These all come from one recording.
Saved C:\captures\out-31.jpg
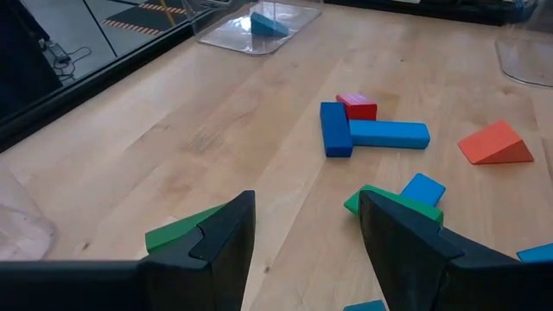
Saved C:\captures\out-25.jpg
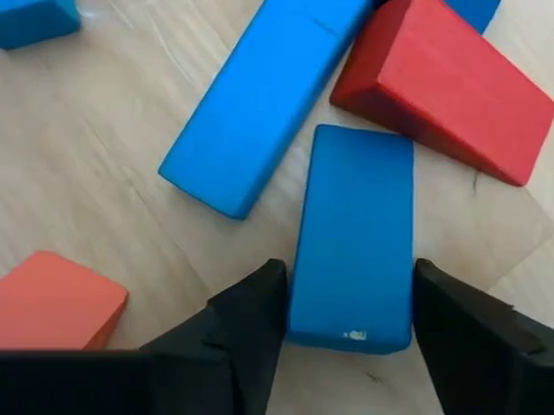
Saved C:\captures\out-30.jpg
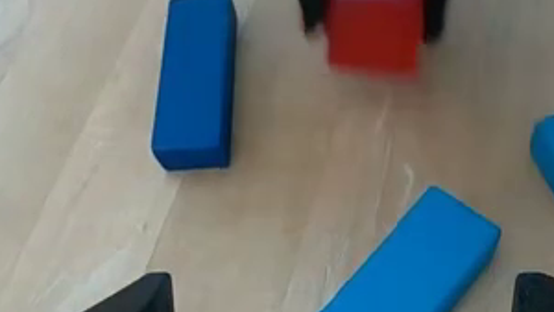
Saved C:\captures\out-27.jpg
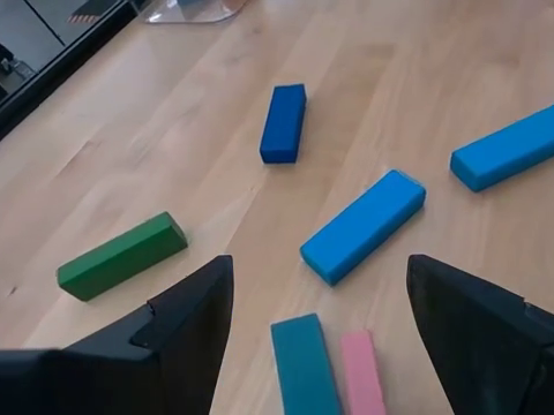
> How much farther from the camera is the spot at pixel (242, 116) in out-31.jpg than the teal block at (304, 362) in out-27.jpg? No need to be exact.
15 centimetres.
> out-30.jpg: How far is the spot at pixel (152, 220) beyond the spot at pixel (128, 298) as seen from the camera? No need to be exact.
Approximately 11 centimetres.
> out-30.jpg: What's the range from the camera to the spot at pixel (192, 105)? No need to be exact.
Approximately 21 centimetres.
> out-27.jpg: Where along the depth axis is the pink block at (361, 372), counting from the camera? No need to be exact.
Approximately 15 centimetres.
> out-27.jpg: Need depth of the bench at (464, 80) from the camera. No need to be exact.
Approximately 27 centimetres.
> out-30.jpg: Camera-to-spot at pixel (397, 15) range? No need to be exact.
Approximately 18 centimetres.
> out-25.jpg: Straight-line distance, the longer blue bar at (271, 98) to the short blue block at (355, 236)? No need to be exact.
Approximately 4 centimetres.
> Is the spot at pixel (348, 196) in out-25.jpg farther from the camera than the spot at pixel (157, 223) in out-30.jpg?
No.
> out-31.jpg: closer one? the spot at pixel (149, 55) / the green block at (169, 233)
The green block at (169, 233).
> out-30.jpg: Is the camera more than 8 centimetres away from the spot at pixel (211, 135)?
Yes.
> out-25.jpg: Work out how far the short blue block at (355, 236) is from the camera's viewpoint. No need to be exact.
Approximately 9 centimetres.
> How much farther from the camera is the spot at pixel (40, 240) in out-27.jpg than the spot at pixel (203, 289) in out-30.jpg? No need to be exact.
9 centimetres.
